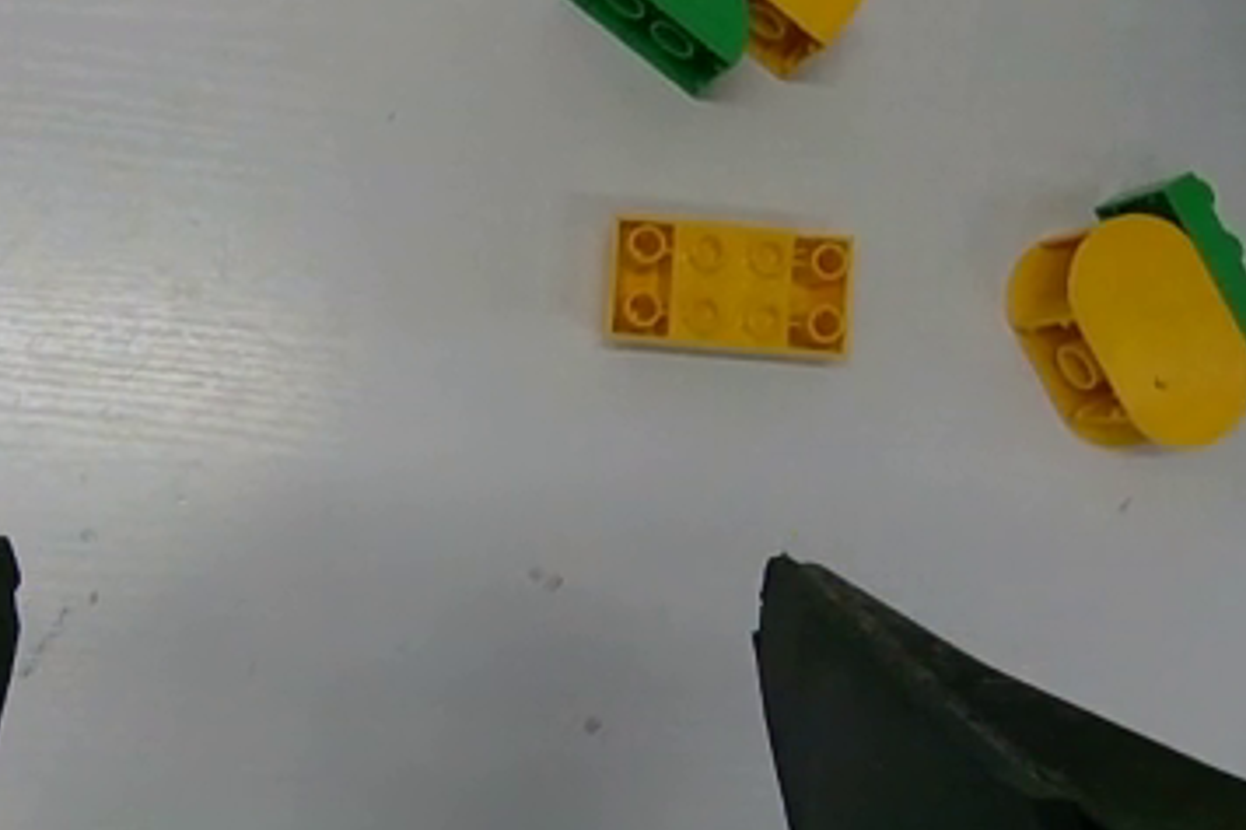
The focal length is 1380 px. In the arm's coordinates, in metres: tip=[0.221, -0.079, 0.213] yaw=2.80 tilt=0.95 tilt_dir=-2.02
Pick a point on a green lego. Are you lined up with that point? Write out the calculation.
Green lego: at (1184, 204)
Where the gripper would land, going straight down: (298, 542)
Gap right in the picture ≈ 0.225 m
Gap up in the picture ≈ 0.087 m
Picture right, in the arm's axes = (cos(yaw), sin(yaw)) = (cos(2.80), sin(2.80)) = (-0.942, 0.335)
Picture up, in the arm's axes = (-sin(yaw), cos(yaw)) = (-0.335, -0.942)
Move = gap right × picture right + gap up × picture up = 0.225 × (-0.942, 0.335) + 0.087 × (-0.335, -0.942) = (-0.241, -0.007) m
New position = tip + move = (0.221, -0.079) + (-0.241, -0.007) = (-0.020, -0.086) m
Distance to move = √((-0.241)² + (-0.007)²) = 0.241 m
Lined up (within 0.02 m)? 0.241 ≥ 0.02, so no
